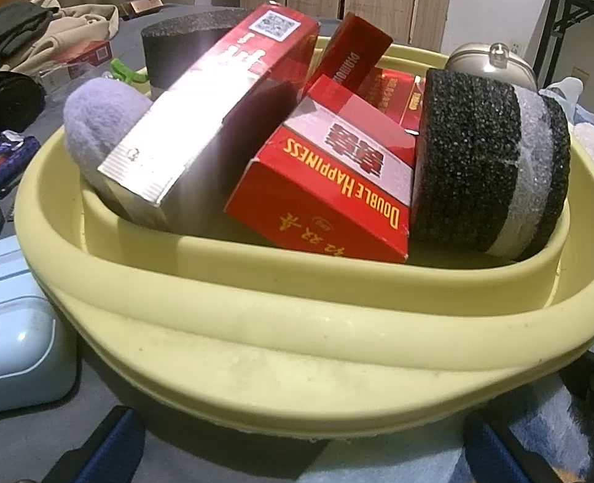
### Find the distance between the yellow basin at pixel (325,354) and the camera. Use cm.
6.7cm

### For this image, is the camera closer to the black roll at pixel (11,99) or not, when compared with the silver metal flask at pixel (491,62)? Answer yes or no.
no

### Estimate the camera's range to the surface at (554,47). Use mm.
1382mm

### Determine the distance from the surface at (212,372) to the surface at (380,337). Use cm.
3.2cm

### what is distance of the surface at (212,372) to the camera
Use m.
0.066m

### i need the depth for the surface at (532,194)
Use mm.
95mm

